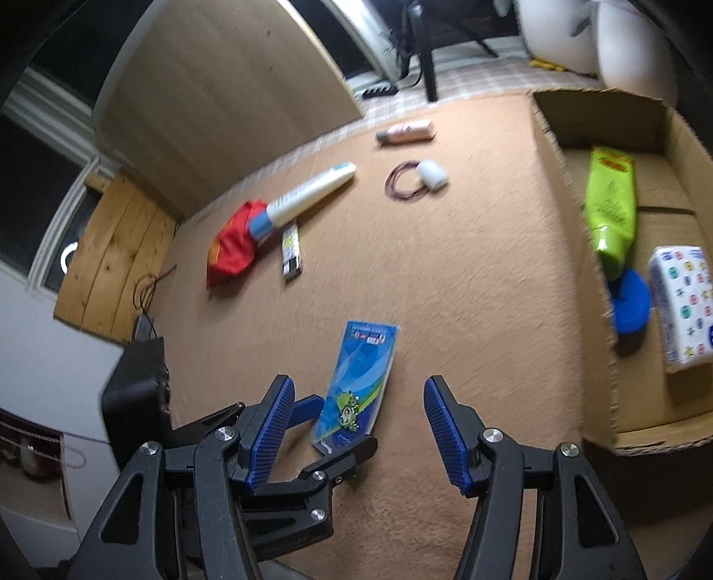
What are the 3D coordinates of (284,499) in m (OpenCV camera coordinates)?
(-0.040, 0.102, 0.118)

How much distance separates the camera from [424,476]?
0.16 m

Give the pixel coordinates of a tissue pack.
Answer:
(682,304)

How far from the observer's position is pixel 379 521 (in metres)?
0.16

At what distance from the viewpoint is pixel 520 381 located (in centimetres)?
15.0

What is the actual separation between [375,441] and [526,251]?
172 millimetres

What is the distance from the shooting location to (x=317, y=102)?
1.116ft

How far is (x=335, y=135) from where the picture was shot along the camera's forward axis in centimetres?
37.5

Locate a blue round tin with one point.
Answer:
(629, 304)

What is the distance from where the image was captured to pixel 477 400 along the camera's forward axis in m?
0.16

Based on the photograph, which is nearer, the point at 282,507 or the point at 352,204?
the point at 282,507

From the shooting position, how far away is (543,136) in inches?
5.32

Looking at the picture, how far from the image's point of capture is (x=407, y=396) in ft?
0.61

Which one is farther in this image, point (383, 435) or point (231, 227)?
point (231, 227)

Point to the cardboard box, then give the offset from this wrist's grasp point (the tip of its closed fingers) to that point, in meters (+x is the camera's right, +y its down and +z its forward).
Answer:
(574,232), offset (0.134, -0.084, -0.002)

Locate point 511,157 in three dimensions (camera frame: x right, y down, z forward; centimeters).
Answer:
(14.6, -14.4, 20.3)

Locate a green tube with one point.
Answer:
[611, 200]

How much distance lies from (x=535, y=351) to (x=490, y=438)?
109 mm

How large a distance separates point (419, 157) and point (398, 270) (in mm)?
141

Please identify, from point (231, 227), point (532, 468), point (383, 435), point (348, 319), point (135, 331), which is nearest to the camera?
point (532, 468)

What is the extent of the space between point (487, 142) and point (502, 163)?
0.04 meters
